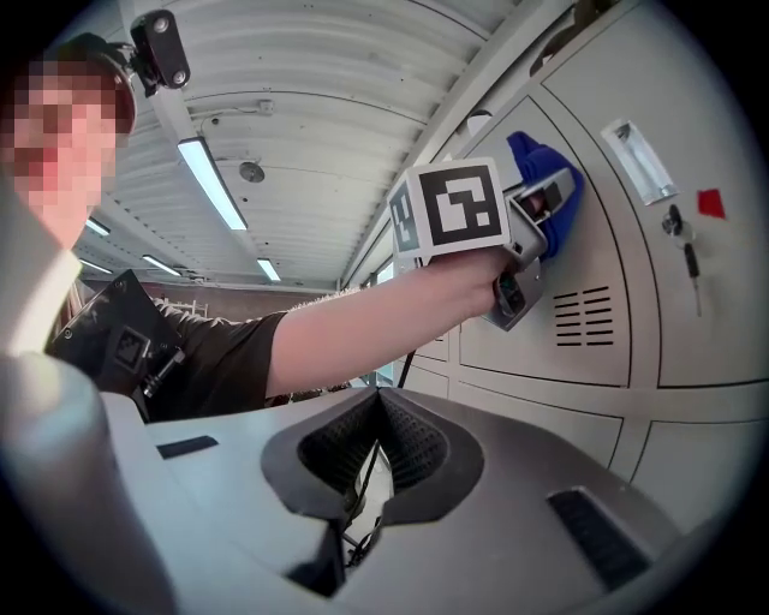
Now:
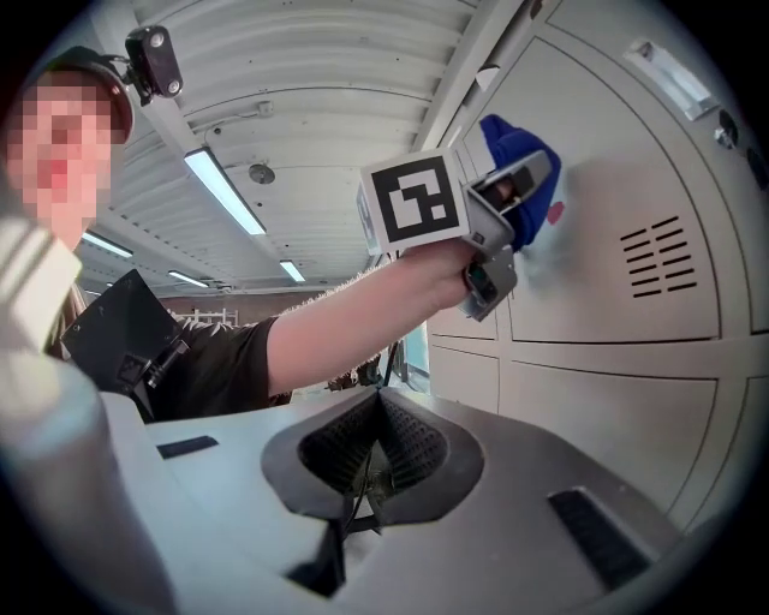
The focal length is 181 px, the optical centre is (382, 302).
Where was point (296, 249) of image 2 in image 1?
[275, 248]
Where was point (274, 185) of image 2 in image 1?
[262, 184]
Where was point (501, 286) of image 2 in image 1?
moved
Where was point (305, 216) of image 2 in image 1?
[289, 217]
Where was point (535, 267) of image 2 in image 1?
hidden
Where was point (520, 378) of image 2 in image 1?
[465, 396]
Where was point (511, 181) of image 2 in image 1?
moved
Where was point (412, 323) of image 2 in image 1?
moved
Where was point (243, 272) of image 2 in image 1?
[218, 264]
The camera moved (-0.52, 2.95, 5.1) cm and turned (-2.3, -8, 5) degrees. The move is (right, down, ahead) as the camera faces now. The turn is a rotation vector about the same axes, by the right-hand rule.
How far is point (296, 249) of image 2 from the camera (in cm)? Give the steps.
In image 1: (275, 248)
Lens distortion: too large to triangulate
Estimated depth ~ 295.9 cm
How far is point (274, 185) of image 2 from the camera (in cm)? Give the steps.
In image 1: (262, 184)
Lens distortion: too large to triangulate
Estimated depth ~ 150.4 cm
